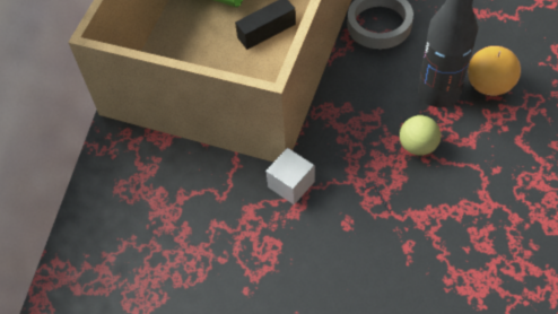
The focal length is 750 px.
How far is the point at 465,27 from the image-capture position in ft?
3.178

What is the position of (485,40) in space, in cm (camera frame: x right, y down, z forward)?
(30.4, -17.4, 116.0)

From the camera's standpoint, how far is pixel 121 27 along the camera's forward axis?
1091 mm

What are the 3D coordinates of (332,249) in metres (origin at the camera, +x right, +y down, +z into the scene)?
(0.069, 0.120, 0.991)

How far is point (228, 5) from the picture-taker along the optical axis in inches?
47.30

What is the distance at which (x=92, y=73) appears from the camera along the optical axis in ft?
3.364

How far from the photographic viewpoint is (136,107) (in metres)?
1.065

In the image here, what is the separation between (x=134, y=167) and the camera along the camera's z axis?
106.9 cm

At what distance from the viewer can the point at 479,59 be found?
42.17 inches

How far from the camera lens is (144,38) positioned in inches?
46.41
